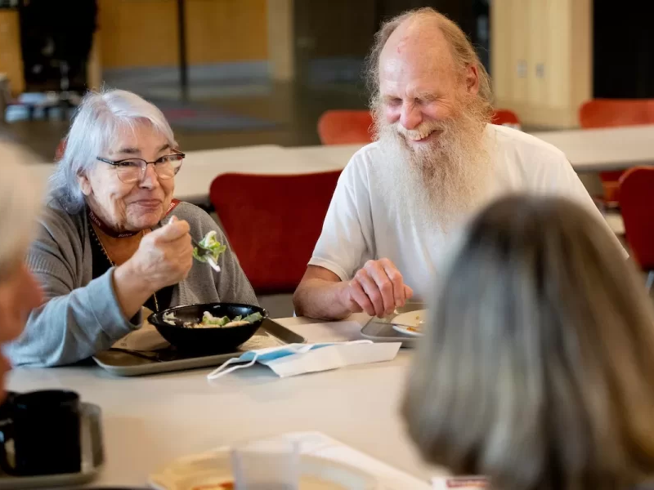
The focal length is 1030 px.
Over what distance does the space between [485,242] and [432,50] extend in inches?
77.9

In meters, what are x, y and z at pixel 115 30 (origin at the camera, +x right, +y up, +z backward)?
(-3.58, 3.63, -17.57)

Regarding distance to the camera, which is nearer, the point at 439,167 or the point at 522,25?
the point at 439,167

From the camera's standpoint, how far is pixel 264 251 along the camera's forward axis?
3.84 meters

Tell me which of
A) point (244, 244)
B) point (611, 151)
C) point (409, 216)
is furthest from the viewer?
point (611, 151)

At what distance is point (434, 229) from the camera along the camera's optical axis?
9.14ft

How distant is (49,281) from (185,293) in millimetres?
350

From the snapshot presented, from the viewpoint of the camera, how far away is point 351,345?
82.8 inches

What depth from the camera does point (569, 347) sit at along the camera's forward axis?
2.78 feet

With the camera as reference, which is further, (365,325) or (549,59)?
(549,59)

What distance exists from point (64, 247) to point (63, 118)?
12.2 meters

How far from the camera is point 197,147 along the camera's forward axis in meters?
10.8

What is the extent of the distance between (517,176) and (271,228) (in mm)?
1257

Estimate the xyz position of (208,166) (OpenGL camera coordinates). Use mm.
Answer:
(-537, 358, -4708)

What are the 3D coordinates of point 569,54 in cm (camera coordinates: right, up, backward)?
(252, 198, -1070)

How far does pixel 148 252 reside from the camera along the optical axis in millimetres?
1984

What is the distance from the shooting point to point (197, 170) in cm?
457

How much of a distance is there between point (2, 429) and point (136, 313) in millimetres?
559

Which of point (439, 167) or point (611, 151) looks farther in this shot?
point (611, 151)

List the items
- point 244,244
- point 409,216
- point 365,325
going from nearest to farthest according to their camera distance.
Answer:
point 365,325 → point 409,216 → point 244,244

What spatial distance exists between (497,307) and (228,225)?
3.01m

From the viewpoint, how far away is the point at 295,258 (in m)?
3.86

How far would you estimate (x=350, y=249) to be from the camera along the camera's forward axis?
2.77 m
